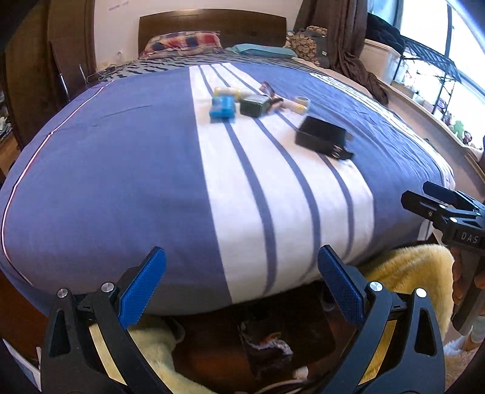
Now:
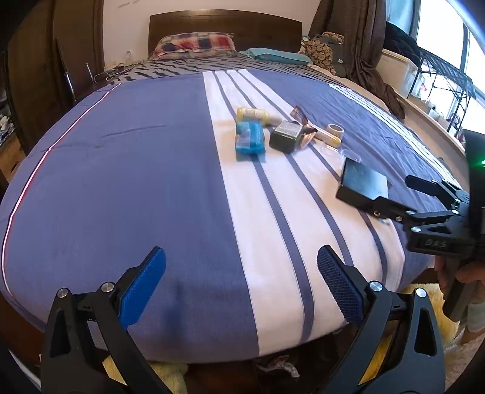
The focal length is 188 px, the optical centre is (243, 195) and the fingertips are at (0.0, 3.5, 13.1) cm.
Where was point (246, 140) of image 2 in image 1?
[218, 107]
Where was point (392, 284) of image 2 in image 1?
[363, 224]
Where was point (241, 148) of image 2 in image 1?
[213, 113]
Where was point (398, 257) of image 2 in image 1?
[363, 194]
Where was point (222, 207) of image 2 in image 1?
[196, 159]
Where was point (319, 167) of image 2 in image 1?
[282, 125]
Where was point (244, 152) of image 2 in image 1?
[216, 115]
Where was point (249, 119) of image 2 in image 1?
[224, 95]
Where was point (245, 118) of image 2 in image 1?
[221, 94]
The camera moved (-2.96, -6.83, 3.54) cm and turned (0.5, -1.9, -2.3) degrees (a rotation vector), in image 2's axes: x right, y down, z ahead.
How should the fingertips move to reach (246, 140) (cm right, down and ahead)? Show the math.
Match in image 1: (218, 107)
Lens distortion: too large to triangulate
Depth ≈ 24.7 cm
Right of the camera ≈ 0.4 cm
Down from the camera ≈ -7.5 cm
From the fingertips = (right, down, depth) - fingertips = (0.4, -7.5, 24.7) - (0.0, 3.5, 13.1) = (0.4, -11.0, 11.6) cm
Between the fingers? no
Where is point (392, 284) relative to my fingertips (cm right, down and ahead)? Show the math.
Match in image 1: (363, 224)
Lens distortion: too large to triangulate
Depth ≈ 15.7 cm
Right of the camera ≈ 18.5 cm
Down from the camera ≈ 11.0 cm
From the fingertips = (right, down, depth) - fingertips = (18.5, 11.0, 15.7) - (0.0, 3.5, 13.1) = (18.5, 7.5, 2.6) cm
Between the fingers? no
